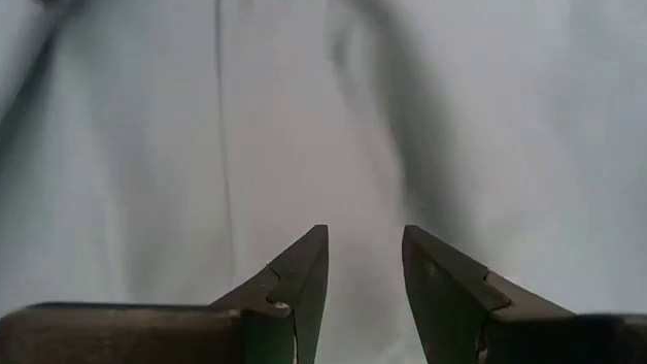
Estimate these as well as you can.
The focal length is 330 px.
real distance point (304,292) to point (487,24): 20.1 cm
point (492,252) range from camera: 15.7 cm
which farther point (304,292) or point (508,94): point (508,94)
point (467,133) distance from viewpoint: 17.5 cm
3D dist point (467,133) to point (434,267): 11.9 cm
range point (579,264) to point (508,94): 9.4 cm
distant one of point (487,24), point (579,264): point (487,24)
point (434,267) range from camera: 7.8 cm
